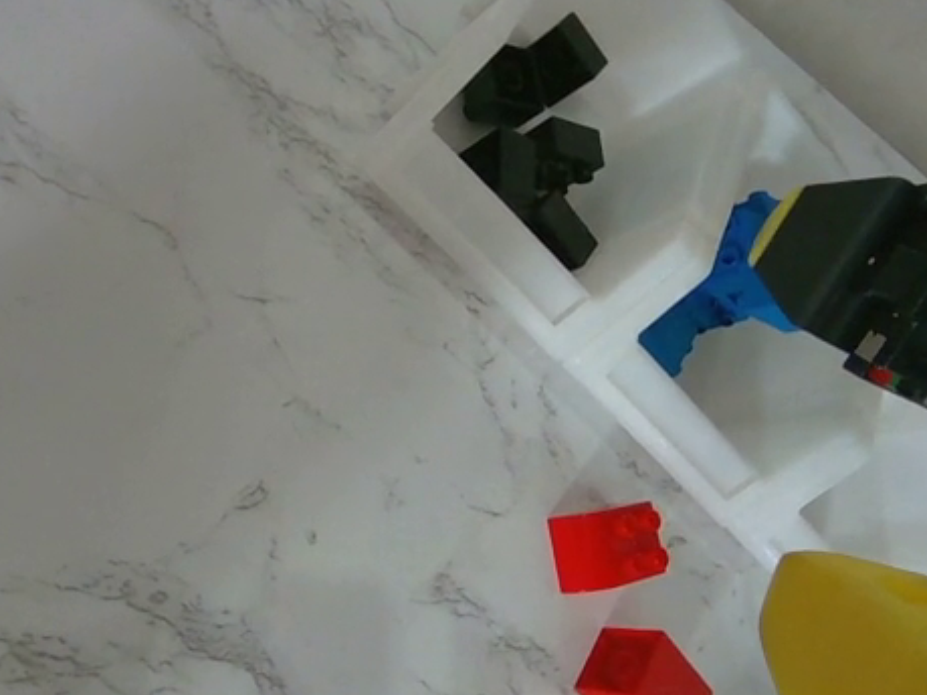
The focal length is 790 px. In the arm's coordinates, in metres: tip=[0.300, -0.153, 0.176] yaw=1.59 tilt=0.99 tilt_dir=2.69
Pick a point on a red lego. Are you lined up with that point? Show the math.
Red lego: at (639, 683)
Where the gripper would land if lowered vertically: (39, 592)
Gap right in the picture ≈ 0.219 m
Gap up in the picture ≈ -0.029 m
Picture right, in the arm's axes = (cos(yaw), sin(yaw)) = (cos(1.59), sin(1.59)) = (-0.019, 1.000)
Picture up, in the arm's axes = (-sin(yaw), cos(yaw)) = (-1.000, -0.019)
Move = gap right · picture right + gap up · picture up = 0.219 · (-0.019, 1.000) + (-0.029) · (-1.000, -0.019) = (0.025, 0.220) m
New position = tip + move = (0.300, -0.153) + (0.025, 0.220) = (0.325, 0.067) m
Length of the move = √(0.025² + 0.220²) = 0.221 m
Lined up (within 0.02 m)? 0.221 ≥ 0.02, so no
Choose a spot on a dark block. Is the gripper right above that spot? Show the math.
Dark block: at (568, 57)
Where the gripper would land if lowered vertically: (39, 592)
Gap right in the picture ≈ 0.203 m
Gap up in the picture ≈ 0.251 m
Picture right, in the arm's axes = (cos(yaw), sin(yaw)) = (cos(1.59), sin(1.59)) = (-0.019, 1.000)
Picture up, in the arm's axes = (-sin(yaw), cos(yaw)) = (-1.000, -0.019)
Move = gap right · picture right + gap up · picture up = 0.203 · (-0.019, 1.000) + 0.251 · (-1.000, -0.019) = (-0.255, 0.198) m
New position = tip + move = (0.300, -0.153) + (-0.255, 0.198) = (0.045, 0.045) m
Length of the move = √((-0.255)² + 0.198²) = 0.323 m
Lined up (within 0.02 m)? 0.323 ≥ 0.02, so no
